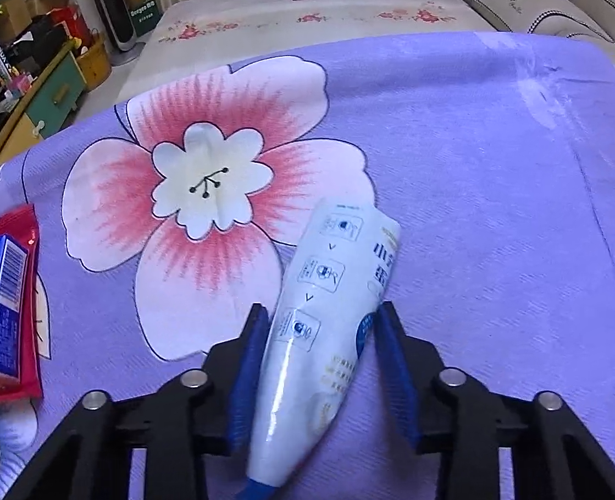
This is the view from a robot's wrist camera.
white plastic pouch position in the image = (326, 343)
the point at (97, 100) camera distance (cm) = 138.8
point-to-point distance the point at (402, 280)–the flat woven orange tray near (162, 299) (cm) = No flat woven orange tray in view
